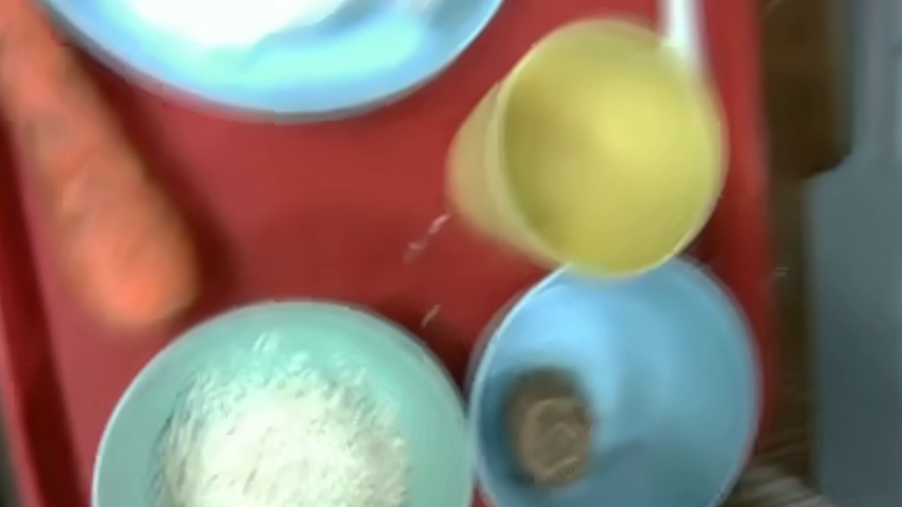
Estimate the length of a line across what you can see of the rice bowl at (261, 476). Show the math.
Actual size ~ 12.1 cm
Opposite edges: (92, 492), (472, 457)
Apparent size = sqrt((472 - 92)**2 + (492 - 457)**2) = 382 px
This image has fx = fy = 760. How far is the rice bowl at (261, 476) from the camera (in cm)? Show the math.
Distance from the camera = focal length * actual size / apparent size = 760 * 12.1 / 382 = 24.1 cm
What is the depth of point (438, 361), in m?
0.301
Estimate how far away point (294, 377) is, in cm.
27.6
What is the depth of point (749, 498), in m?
0.362
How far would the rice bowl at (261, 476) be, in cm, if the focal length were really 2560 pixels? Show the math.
Distance from the camera = focal length * actual size / apparent size = 2560 * 12.1 / 382 = 81.1 cm
